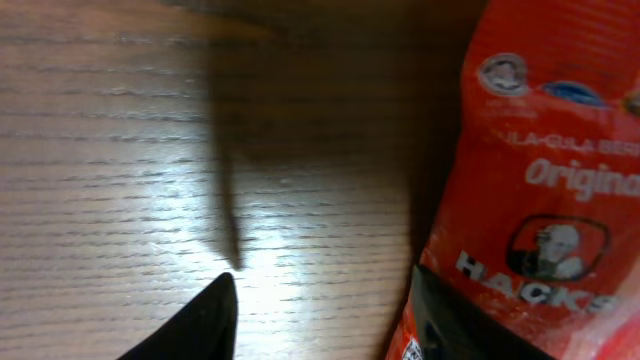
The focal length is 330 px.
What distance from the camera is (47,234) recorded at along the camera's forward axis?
3.62 inches

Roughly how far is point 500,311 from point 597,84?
5.2 cm

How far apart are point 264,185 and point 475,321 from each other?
0.061m

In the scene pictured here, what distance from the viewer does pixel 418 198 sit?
4.01 inches

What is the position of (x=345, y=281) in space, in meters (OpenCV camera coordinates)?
(0.010, 0.035, 0.111)

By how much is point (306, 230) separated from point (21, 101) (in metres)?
0.080

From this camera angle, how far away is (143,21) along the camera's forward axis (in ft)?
0.244

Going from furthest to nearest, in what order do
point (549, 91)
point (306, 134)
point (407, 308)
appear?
point (407, 308) > point (306, 134) > point (549, 91)

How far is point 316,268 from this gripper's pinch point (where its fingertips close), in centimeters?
1.4

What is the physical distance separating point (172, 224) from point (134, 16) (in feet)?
0.181

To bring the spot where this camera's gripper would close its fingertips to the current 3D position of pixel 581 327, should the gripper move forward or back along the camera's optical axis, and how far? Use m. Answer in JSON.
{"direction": "back", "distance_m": 0.023}

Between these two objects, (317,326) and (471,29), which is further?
(317,326)

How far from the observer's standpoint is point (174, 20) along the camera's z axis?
0.246ft

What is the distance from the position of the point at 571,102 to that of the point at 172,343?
0.293 ft

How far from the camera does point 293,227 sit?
100 millimetres

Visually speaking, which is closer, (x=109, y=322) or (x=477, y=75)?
(x=477, y=75)

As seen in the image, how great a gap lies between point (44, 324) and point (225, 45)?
0.350 feet

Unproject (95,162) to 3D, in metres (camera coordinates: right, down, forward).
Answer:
(-0.059, -0.004, 0.086)

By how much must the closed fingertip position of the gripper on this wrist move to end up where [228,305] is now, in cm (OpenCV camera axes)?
(-2.5, 0.1, -0.5)

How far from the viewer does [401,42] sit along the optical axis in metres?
0.083

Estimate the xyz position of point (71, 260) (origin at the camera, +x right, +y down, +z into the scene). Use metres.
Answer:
(-0.074, 0.025, 0.096)

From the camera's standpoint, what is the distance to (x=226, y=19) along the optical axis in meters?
0.076

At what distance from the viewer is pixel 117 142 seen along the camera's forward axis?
3.32 inches

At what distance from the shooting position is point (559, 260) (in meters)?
0.066

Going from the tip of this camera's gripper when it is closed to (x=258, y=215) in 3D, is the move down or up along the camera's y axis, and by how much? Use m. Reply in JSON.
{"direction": "up", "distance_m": 0.024}

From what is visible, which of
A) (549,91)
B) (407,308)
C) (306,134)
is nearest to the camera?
(549,91)

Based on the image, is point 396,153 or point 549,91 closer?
point 549,91
